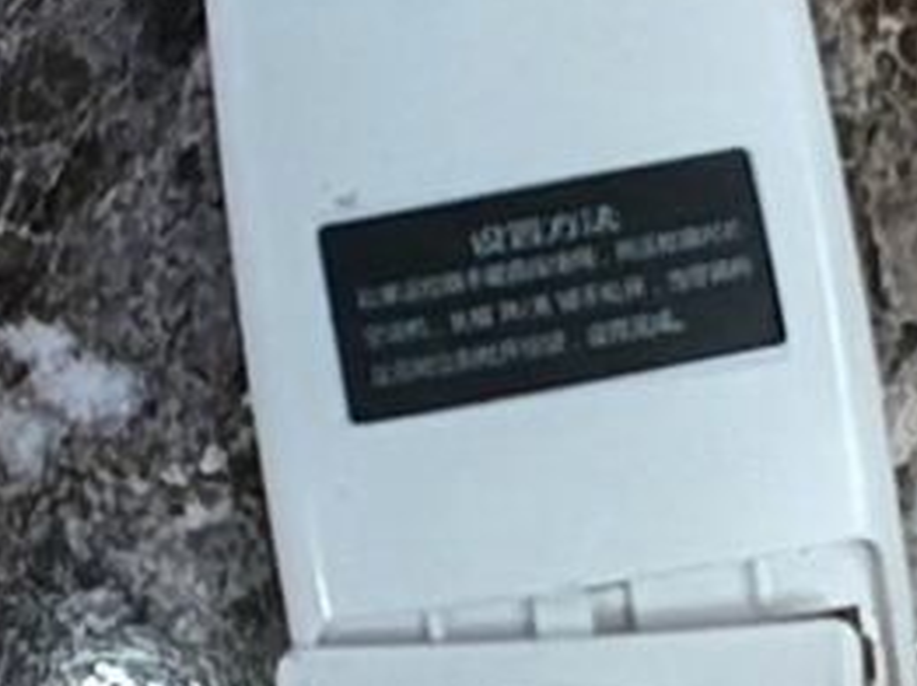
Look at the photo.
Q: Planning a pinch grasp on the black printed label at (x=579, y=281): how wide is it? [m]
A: Approximately 0.016m.
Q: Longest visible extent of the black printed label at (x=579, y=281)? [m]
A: Approximately 0.036m.
